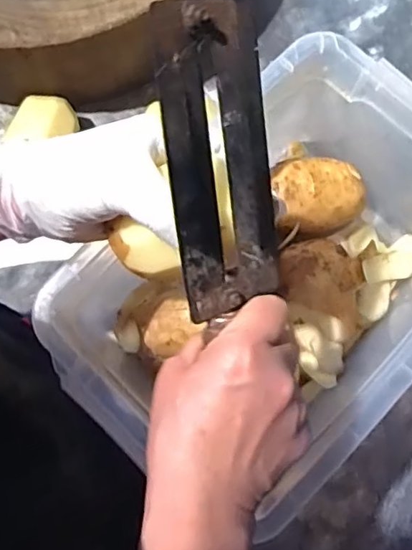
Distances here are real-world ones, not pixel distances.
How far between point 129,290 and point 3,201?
0.20 m

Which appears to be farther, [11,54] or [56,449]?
[11,54]

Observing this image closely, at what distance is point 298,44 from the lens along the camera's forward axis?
0.41m

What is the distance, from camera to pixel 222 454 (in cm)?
26.9

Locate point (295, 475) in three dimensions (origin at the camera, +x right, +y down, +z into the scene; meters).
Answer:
(0.059, 0.131, 0.372)

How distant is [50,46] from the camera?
455mm

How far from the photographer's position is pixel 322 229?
49.8 cm

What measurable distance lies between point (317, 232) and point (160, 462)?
0.29 metres

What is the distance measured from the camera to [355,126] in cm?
53.3

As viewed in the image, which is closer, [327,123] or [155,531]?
[155,531]

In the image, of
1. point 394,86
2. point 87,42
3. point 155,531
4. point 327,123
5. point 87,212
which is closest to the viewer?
point 155,531

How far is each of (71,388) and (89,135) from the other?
167mm

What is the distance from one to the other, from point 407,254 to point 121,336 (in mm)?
277

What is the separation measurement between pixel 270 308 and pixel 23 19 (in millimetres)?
337

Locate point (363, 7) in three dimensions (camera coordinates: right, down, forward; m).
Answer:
(0.171, -0.289, 0.578)

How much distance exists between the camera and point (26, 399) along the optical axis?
0.975 feet

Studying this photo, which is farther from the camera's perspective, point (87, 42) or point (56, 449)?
point (87, 42)

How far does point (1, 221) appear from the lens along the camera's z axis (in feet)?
1.06

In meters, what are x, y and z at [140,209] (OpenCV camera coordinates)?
(-0.034, -0.035, 0.290)

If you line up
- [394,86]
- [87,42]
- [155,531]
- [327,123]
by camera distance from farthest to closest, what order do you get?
[327,123] > [87,42] > [394,86] > [155,531]

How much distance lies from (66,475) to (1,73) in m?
0.37

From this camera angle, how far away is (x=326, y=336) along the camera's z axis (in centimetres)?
45.8

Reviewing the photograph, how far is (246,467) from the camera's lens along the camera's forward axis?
275 millimetres
